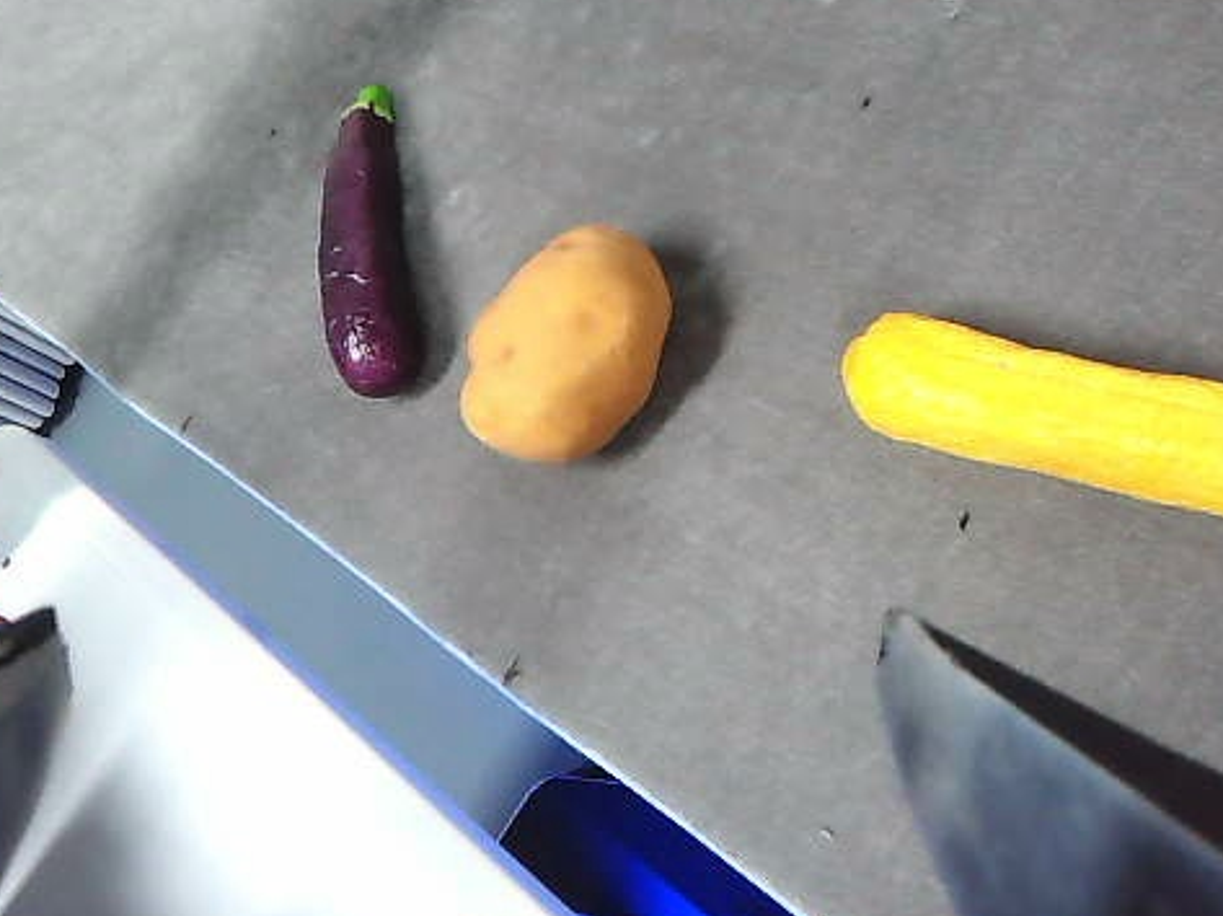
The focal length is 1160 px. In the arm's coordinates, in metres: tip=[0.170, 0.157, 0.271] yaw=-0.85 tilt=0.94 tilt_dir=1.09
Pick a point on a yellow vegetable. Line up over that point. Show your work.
Yellow vegetable: pixel (1172, 441)
Where the gripper would land: (866, 881)
Offset right in the picture ≈ 0.101 m
Offset up in the picture ≈ 0.100 m
Picture right, in the arm's axes = (cos(yaw), sin(yaw)) = (cos(-0.85), sin(-0.85)) = (0.660, -0.751)
Picture up, in the arm's axes = (-sin(yaw), cos(yaw)) = (0.751, 0.660)
Move = offset right × picture right + offset up × picture up = 0.101 × (0.660, -0.751) + 0.100 × (0.751, 0.660) = (0.142, -0.010) m
Target = tip + move = (0.170, 0.157) + (0.142, -0.010) = (0.312, 0.147) m
Length of the move = √(0.142² + (-0.010)²) = 0.142 m
Lined up to begin with (within 0.02 m)? 0.142 ≥ 0.02, so no
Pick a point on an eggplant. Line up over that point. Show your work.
Eggplant: pixel (368, 306)
Where the gripper would land: (866, 881)
Offset right in the picture ≈ -0.157 m
Offset up in the picture ≈ 0.218 m
Picture right, in the arm's axes = (cos(yaw), sin(yaw)) = (cos(-0.85), sin(-0.85)) = (0.660, -0.751)
Picture up, in the arm's axes = (-sin(yaw), cos(yaw)) = (0.751, 0.660)
Move = offset right × picture right + offset up × picture up = -0.157 × (0.660, -0.751) + 0.218 × (0.751, 0.660) = (0.060, 0.262) m
Target = tip + move = (0.170, 0.157) + (0.060, 0.262) = (0.230, 0.419) m
Length of the move = √(0.060² + 0.262²) = 0.269 m
Lined up to begin with (within 0.02 m)? 0.269 ≥ 0.02, so no
